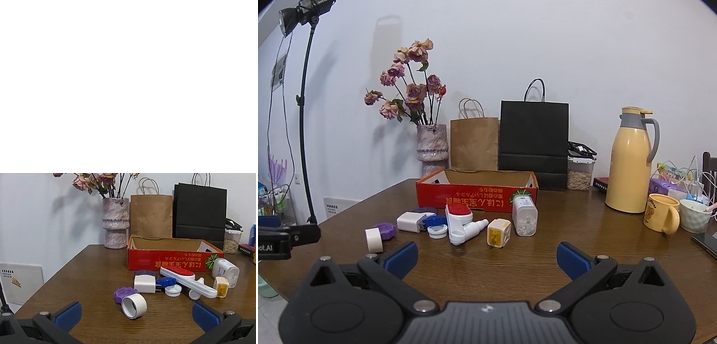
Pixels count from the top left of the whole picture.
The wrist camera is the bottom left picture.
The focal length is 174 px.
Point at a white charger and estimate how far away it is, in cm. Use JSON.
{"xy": [144, 283], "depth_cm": 40.6}
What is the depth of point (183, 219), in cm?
76.1
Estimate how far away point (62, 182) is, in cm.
82.3
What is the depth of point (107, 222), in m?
0.764
